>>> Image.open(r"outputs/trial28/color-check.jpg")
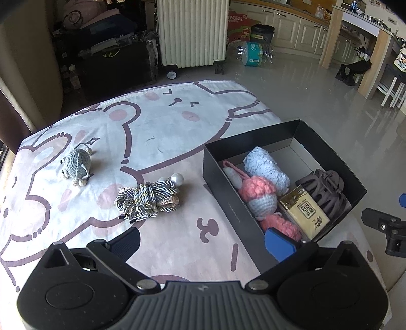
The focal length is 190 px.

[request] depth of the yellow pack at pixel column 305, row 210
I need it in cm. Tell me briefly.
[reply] 23.5 cm, roughly.
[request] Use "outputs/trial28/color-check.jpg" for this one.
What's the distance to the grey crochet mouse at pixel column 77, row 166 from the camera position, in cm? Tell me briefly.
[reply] Roughly 25.7 cm.
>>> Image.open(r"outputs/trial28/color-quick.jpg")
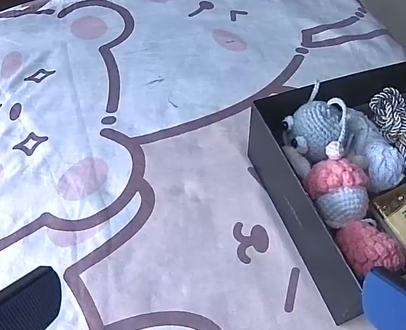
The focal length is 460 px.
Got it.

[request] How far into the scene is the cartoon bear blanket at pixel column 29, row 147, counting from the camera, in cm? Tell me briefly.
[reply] Roughly 42.6 cm.
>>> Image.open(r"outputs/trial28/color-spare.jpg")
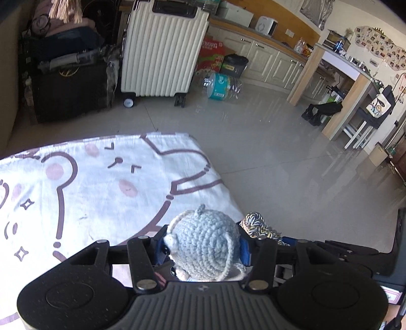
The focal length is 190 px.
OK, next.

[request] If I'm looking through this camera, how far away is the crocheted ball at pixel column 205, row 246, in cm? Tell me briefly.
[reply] It's 11.1 cm away.
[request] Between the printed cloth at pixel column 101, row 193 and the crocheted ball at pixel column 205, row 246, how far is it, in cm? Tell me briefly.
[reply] It's about 28.2 cm.
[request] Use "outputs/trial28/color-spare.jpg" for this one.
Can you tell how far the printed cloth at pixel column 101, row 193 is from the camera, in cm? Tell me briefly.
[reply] Estimated at 31.8 cm.
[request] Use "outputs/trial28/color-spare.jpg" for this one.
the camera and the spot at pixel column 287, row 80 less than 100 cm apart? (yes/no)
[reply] no
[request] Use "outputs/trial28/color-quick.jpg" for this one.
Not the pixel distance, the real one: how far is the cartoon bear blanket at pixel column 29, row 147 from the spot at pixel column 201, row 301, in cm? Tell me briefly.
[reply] approx 22.7 cm
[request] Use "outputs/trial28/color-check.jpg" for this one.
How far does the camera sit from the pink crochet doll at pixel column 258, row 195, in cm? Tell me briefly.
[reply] The camera is 21.4 cm from the pink crochet doll at pixel column 258, row 195.
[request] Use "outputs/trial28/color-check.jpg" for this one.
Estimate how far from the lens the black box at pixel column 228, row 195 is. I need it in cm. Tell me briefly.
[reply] Maybe 22.5 cm.
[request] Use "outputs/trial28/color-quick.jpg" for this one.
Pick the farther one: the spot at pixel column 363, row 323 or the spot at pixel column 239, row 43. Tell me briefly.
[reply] The spot at pixel column 239, row 43 is further.
